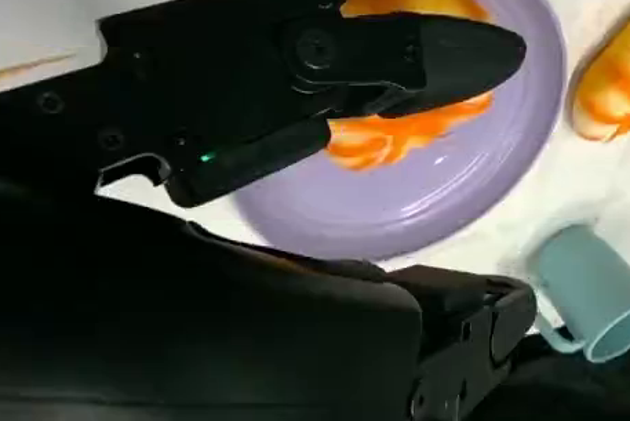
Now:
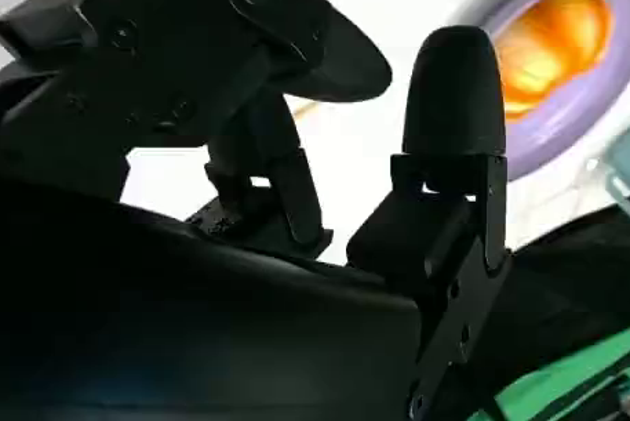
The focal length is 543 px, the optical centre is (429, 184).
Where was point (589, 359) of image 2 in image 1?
out of view
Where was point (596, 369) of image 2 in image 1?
out of view
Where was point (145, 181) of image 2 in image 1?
out of view
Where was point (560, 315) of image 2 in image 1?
out of view
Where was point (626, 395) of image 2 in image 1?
out of view
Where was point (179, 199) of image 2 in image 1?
out of view
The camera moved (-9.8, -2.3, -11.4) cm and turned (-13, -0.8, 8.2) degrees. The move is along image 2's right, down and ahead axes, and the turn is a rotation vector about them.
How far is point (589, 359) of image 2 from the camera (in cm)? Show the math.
Same point in image 1: out of view, so can't triangulate
Depth ≈ 93.3 cm
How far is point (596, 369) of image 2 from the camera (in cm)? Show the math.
Same point in image 1: out of view, so can't triangulate
Depth ≈ 99.5 cm
